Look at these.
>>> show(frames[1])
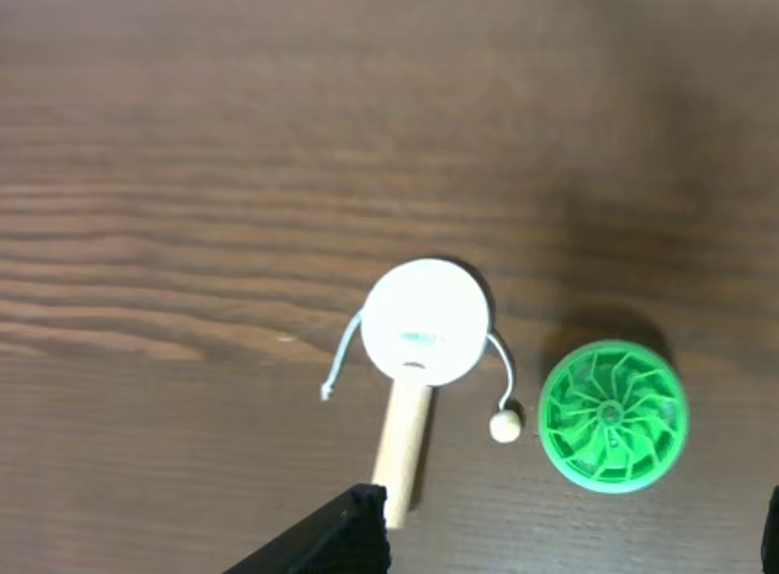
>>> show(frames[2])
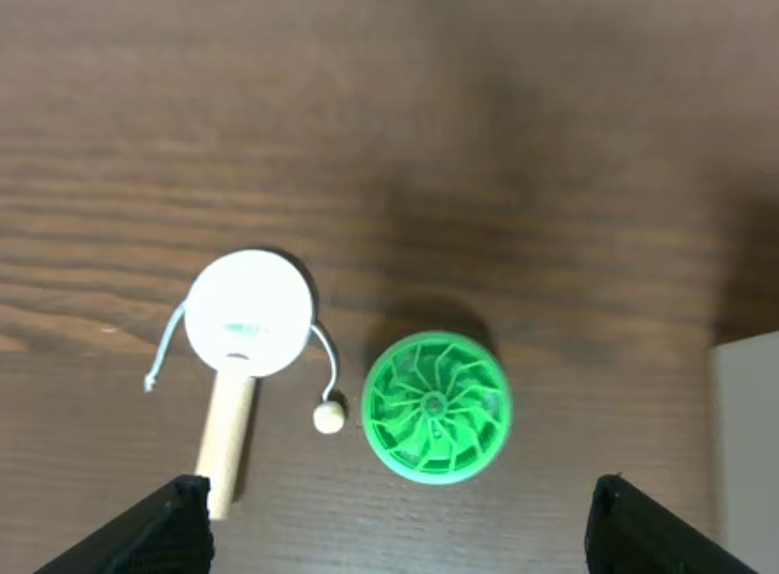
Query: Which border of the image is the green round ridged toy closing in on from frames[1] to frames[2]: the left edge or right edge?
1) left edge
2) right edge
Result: 1
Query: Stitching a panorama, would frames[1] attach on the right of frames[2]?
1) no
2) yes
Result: 1
